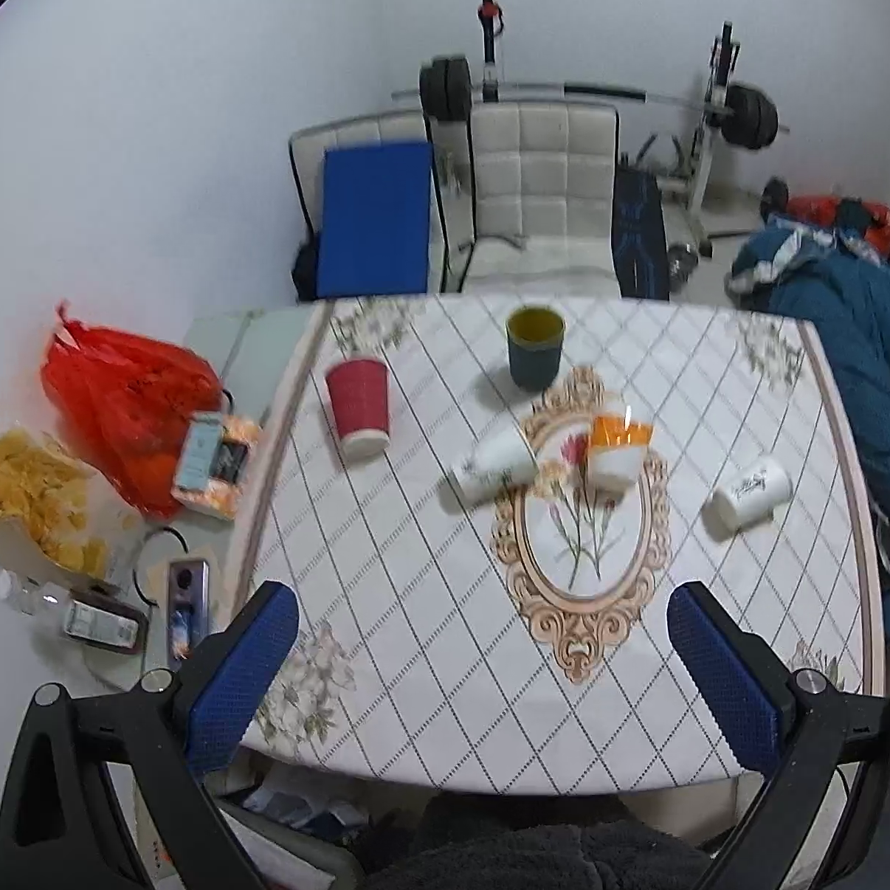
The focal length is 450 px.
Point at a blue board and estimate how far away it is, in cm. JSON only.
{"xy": [373, 223], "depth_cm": 103.6}
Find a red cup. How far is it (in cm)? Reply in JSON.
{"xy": [359, 409], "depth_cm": 54.1}
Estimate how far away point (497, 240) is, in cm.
122.6
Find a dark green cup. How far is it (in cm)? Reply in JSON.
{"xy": [534, 347], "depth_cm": 52.4}
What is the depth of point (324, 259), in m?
1.060
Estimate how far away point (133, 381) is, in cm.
47.7
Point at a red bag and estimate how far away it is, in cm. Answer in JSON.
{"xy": [122, 401], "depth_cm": 47.0}
